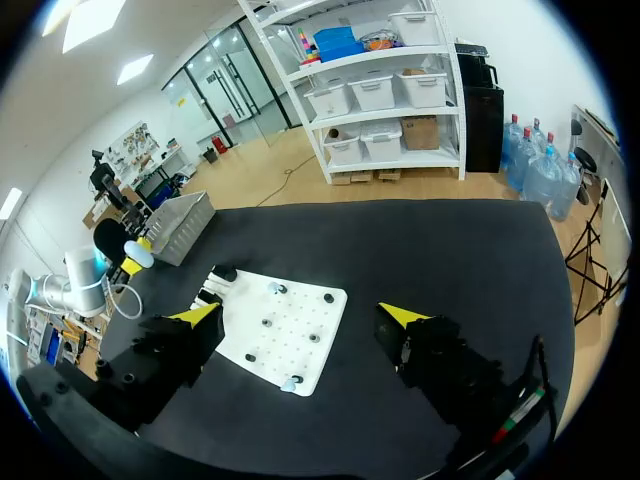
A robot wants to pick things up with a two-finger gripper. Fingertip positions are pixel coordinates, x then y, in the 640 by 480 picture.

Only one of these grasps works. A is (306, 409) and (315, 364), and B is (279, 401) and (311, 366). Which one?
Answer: B

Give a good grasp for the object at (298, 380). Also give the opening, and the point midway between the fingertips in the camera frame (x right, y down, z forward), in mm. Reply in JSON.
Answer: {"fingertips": [[283, 381], [310, 386]], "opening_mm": 36, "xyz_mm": [-13, 185, 212]}

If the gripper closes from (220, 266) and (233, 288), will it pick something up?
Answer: Yes

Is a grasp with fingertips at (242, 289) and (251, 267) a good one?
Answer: No

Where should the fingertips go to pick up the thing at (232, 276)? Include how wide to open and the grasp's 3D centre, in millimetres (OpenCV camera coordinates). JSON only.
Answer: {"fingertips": [[221, 288], [235, 264]], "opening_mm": 57, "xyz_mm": [-153, 84, 388]}

